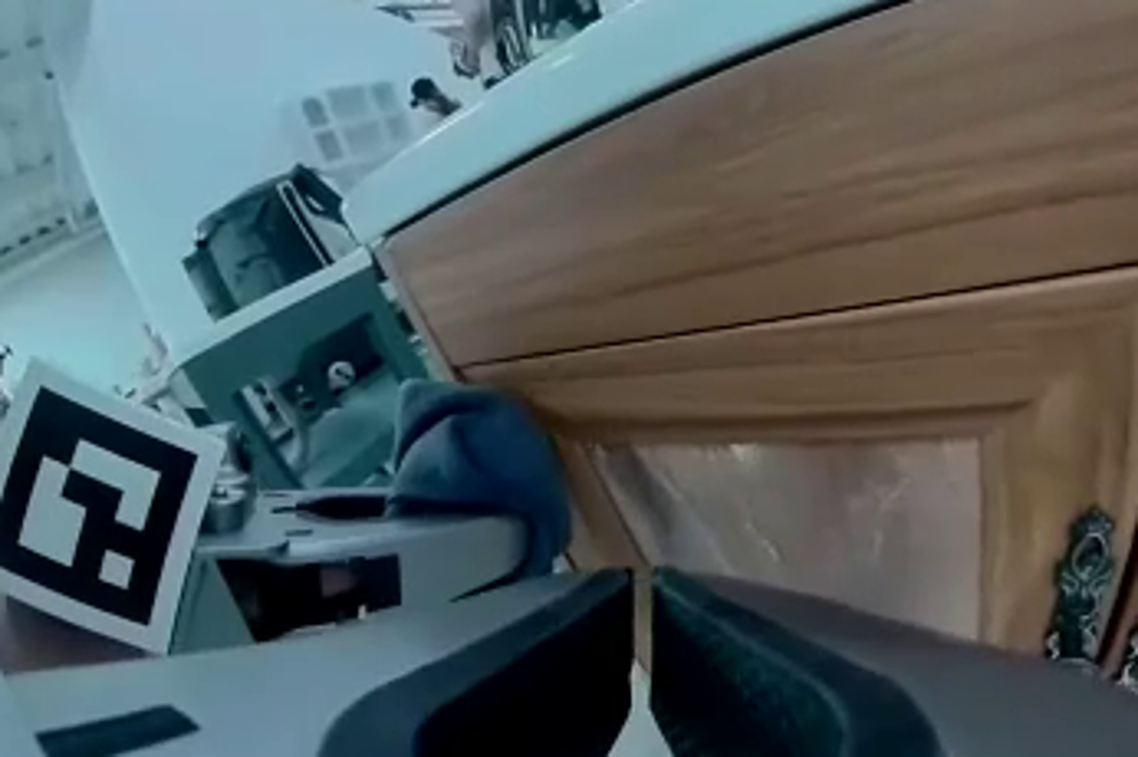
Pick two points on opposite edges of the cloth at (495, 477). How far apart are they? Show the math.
Actual size ≈ 8.8 cm
Edges: (396, 427), (569, 516)
Size in pixels = √((569 - 396)² + (516 - 427)²) = 195 px
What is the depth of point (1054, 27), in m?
0.077
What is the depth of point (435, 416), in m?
0.210
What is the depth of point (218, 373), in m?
0.658
